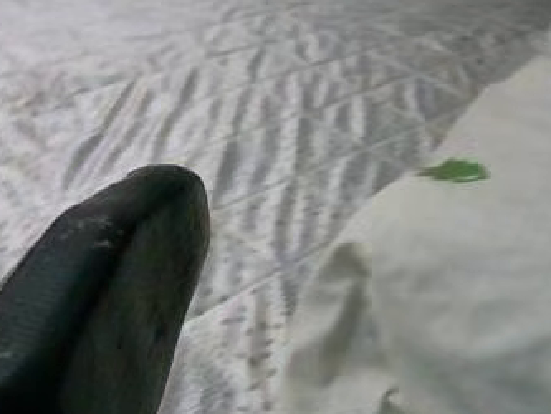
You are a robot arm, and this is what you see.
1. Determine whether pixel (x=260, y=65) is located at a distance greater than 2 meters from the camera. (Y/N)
N
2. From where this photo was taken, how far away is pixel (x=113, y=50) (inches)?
35.3 inches
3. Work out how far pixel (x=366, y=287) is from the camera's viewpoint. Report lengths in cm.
43.3 centimeters
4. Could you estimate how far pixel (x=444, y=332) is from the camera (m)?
0.393 meters
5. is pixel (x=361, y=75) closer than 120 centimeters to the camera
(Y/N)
Y
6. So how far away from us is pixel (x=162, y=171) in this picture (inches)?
3.9 inches
